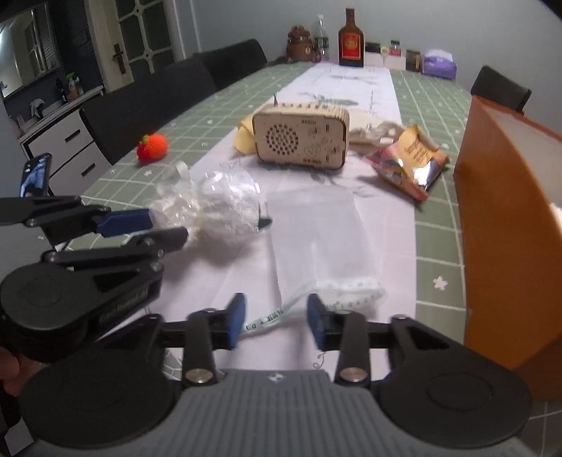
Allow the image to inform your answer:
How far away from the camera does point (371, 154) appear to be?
0.28m

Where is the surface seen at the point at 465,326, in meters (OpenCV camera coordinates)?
(0.146, 0.070, 0.157)

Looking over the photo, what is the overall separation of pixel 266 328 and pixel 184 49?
4.911 feet

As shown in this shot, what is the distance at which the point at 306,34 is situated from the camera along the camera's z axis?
855 mm

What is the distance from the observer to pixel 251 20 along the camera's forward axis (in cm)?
90.4

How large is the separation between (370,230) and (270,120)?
6.68 inches

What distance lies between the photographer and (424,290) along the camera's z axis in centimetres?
18.6

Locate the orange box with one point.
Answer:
(509, 218)

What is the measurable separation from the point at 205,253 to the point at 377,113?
423mm

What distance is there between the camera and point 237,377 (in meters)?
0.05

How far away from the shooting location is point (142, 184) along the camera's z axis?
33.9cm

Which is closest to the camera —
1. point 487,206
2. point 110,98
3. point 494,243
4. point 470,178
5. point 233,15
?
point 494,243

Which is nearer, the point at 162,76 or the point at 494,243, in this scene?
the point at 494,243

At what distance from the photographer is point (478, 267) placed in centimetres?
16.5

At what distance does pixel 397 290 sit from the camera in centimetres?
19.0

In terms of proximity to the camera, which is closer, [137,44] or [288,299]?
[288,299]

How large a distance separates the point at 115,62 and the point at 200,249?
1.98 meters

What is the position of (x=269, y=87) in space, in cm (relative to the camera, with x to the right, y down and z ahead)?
(-2.0, -40.5, 63.0)
